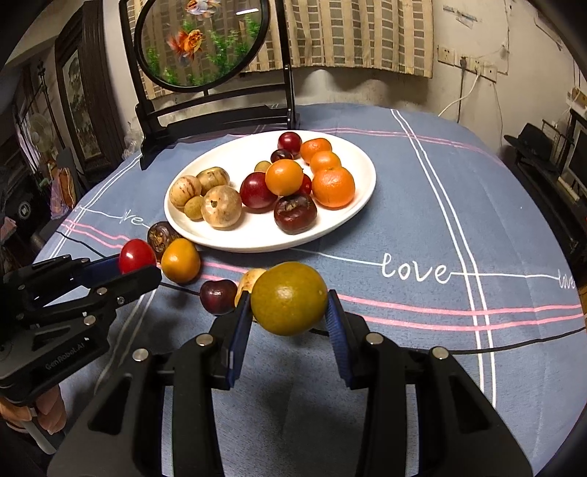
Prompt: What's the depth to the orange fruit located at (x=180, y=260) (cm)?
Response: 17.9

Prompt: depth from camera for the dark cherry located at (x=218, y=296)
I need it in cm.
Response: 16.1

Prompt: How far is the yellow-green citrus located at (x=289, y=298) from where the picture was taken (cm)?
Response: 9.8

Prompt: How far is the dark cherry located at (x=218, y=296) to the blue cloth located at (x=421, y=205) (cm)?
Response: 22.7

